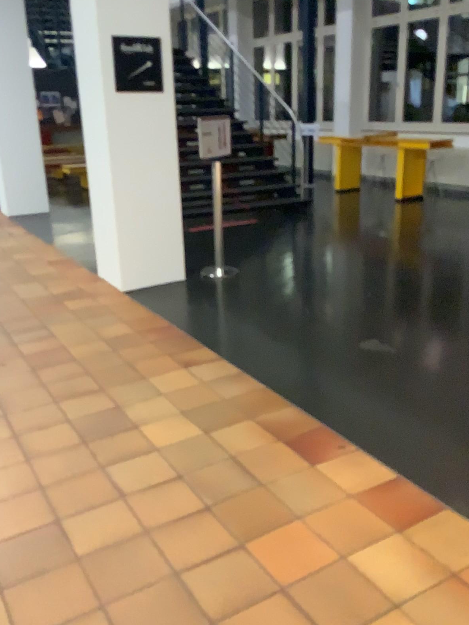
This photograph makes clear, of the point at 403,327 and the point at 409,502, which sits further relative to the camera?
the point at 403,327

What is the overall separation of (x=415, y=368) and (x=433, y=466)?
1010mm

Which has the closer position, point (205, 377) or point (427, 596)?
point (427, 596)

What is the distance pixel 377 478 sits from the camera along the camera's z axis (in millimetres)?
2525

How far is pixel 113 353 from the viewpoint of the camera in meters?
3.87

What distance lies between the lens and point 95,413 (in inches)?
124

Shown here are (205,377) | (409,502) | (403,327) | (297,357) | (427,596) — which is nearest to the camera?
(427,596)

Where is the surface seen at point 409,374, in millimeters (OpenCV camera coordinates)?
(976, 347, 3446)

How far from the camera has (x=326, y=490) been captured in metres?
2.46

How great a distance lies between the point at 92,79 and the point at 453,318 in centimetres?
330

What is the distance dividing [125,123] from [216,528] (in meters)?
3.55

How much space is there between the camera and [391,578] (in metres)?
1.99

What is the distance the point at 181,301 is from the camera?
4.95 meters

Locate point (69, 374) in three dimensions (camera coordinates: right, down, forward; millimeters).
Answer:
(-955, 360, 3599)

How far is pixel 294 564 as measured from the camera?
6.77ft

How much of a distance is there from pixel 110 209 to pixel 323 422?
2.80m

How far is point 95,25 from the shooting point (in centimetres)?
466

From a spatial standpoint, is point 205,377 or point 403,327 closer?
point 205,377

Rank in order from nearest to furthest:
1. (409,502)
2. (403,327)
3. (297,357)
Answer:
(409,502) < (297,357) < (403,327)

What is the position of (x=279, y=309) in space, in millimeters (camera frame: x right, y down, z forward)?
(333, -21, 4584)

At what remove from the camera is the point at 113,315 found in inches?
179

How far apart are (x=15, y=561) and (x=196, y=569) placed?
0.62 m

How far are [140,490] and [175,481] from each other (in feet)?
0.49
